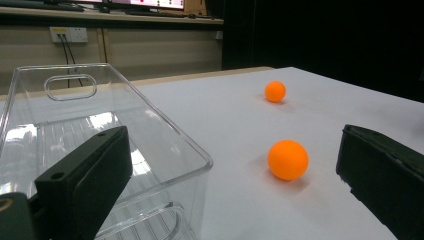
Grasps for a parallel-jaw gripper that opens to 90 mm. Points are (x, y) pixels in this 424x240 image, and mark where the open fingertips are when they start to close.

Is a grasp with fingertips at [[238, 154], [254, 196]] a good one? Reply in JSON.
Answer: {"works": false, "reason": "misses"}

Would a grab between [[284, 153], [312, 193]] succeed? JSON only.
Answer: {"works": true}

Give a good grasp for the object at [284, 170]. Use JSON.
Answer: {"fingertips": [[249, 158], [320, 192]]}

